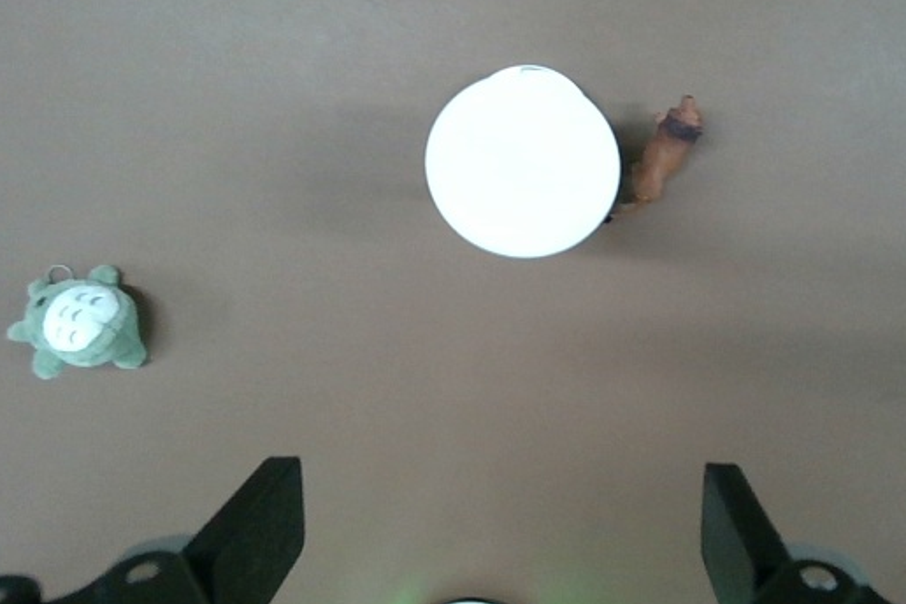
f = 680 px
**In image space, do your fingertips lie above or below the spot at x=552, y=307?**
below

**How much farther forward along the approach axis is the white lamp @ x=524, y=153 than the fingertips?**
25.4 centimetres

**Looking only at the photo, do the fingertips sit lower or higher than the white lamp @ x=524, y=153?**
lower

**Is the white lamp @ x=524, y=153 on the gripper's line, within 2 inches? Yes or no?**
no

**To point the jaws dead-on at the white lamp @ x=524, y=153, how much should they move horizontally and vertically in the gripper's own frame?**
left: 0.3 centimetres, up: 9.5 centimetres

